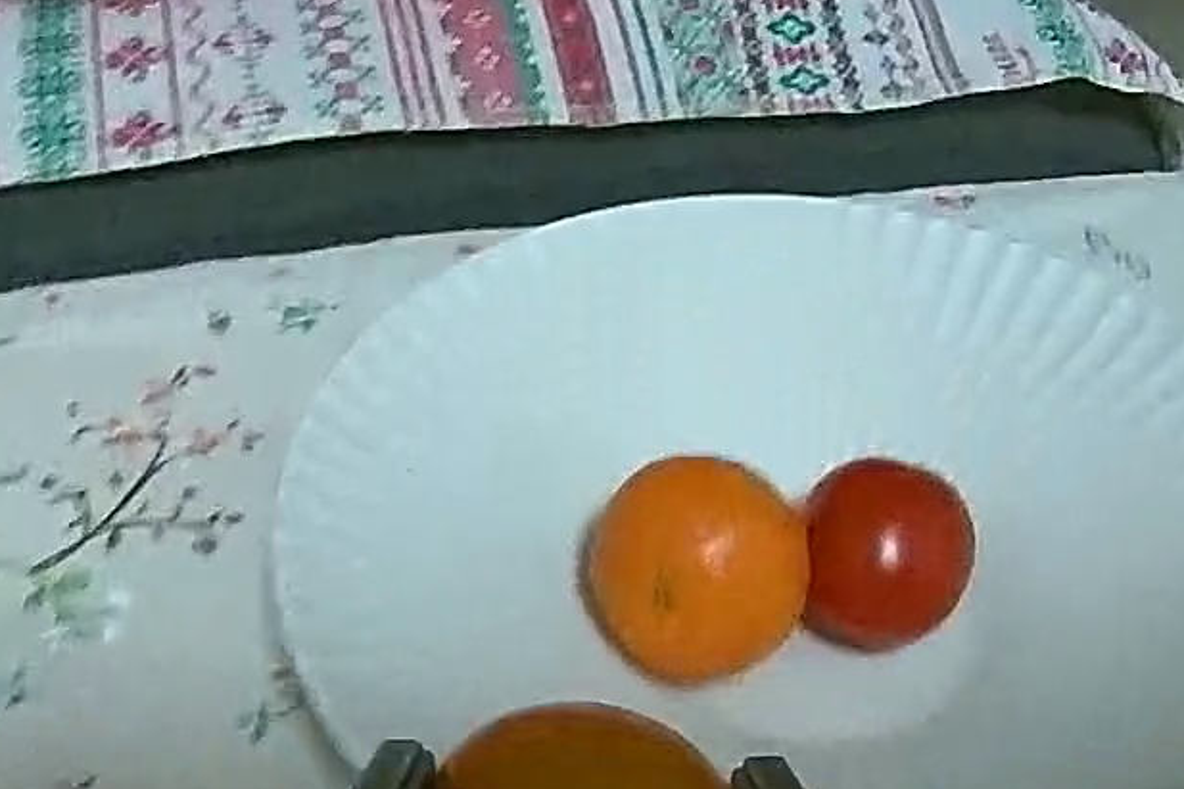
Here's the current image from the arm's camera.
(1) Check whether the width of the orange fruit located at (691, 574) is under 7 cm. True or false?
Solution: True.
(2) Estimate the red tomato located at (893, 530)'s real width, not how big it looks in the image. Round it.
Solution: Approximately 3 cm.
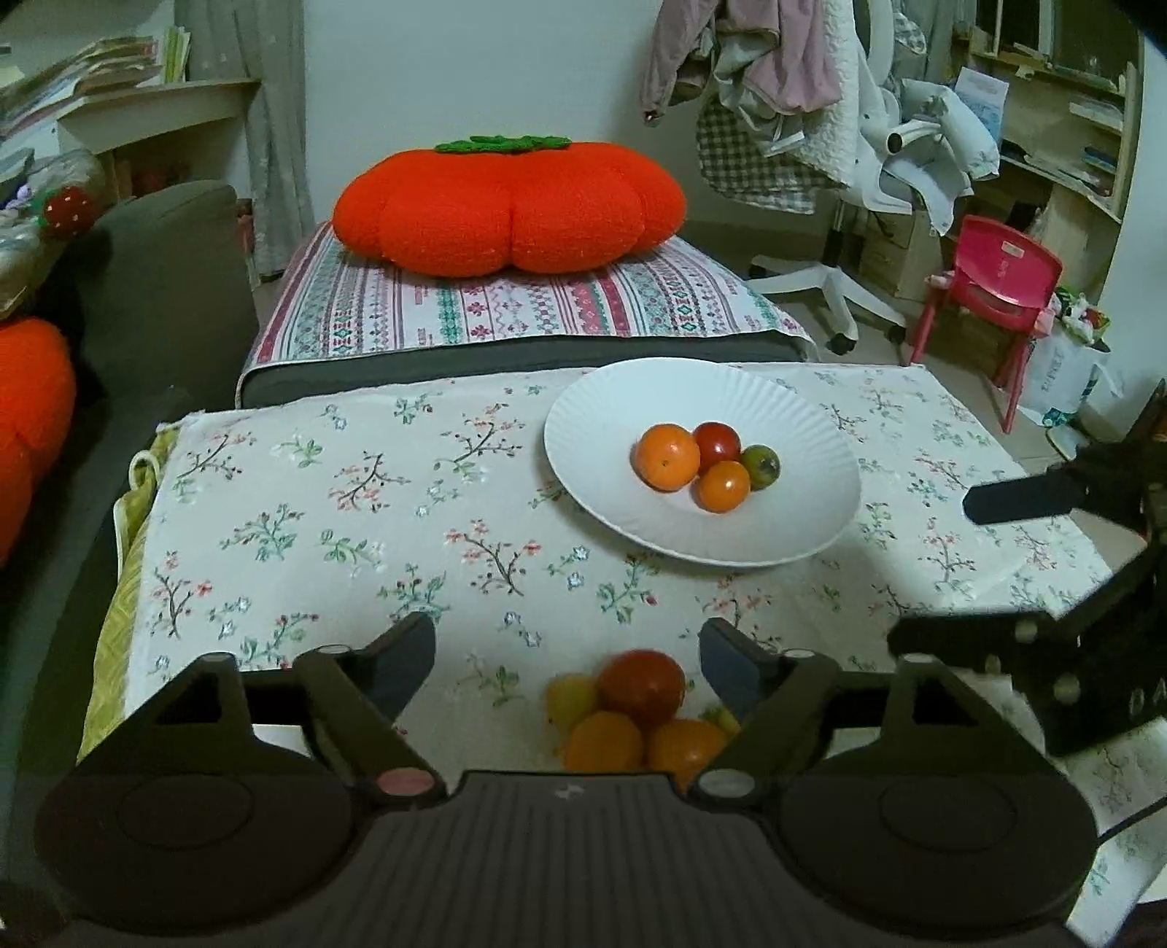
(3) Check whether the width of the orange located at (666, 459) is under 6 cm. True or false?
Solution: True.
